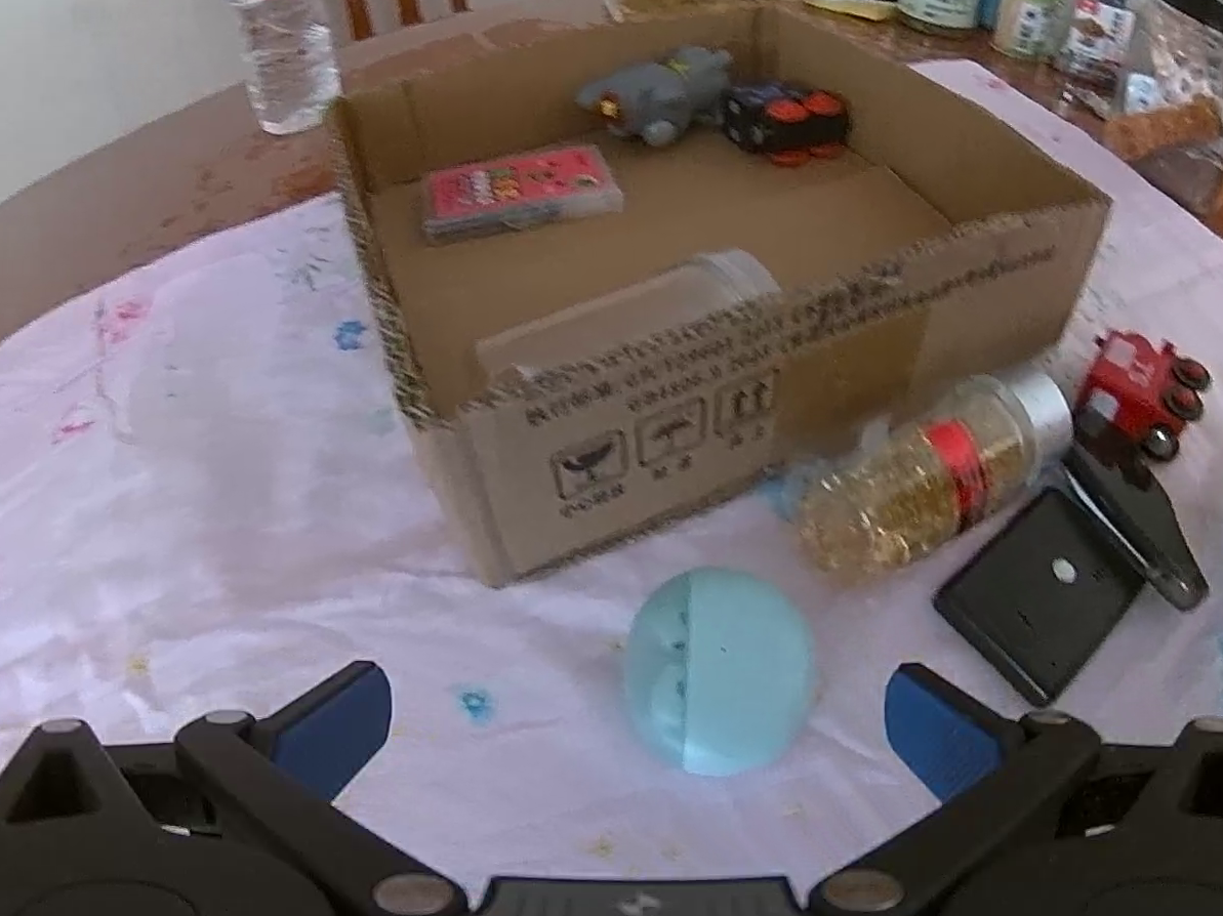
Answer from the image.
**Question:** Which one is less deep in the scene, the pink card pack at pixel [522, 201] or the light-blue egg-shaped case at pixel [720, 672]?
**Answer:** light-blue egg-shaped case

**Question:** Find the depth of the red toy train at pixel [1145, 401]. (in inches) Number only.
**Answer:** 9.1

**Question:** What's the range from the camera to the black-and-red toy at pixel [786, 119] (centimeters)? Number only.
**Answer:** 32.6

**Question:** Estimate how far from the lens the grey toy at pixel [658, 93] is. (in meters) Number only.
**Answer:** 0.327

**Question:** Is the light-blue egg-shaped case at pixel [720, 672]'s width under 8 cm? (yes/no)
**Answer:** Yes.

